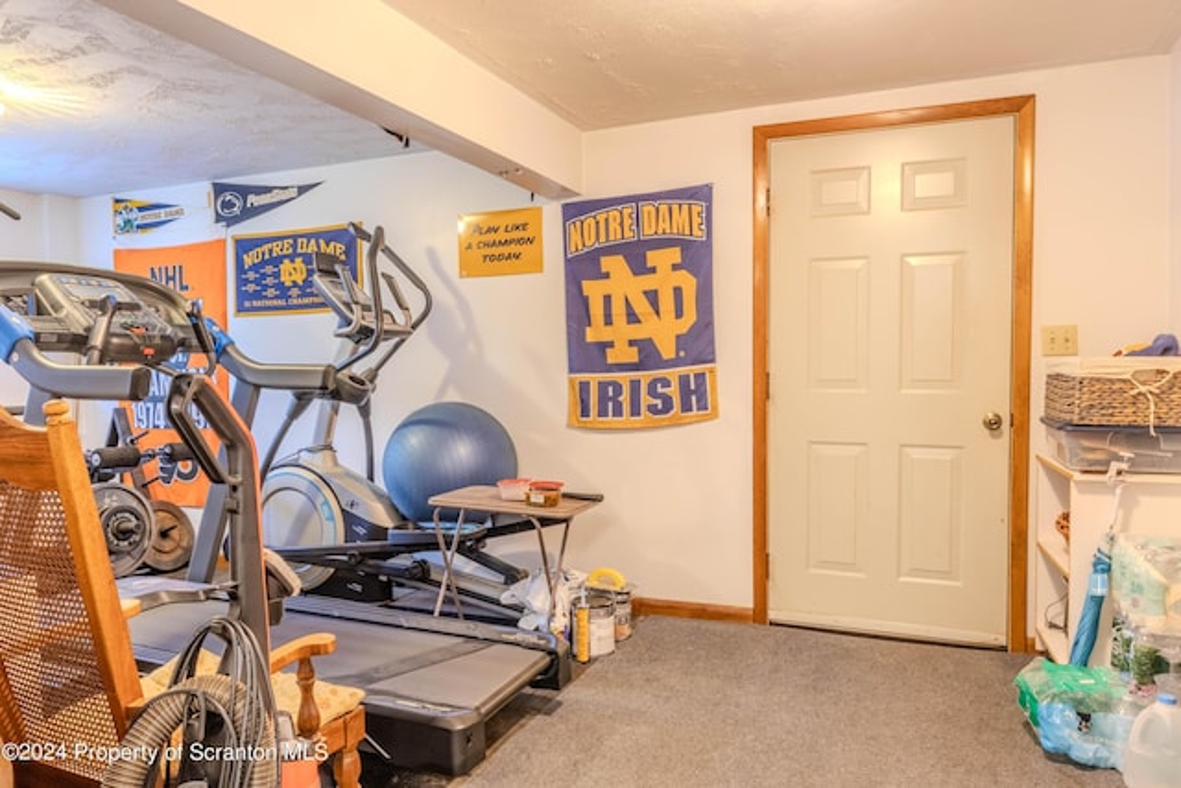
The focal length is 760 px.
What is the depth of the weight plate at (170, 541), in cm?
391.6
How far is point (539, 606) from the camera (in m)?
3.158
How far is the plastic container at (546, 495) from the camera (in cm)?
298.0
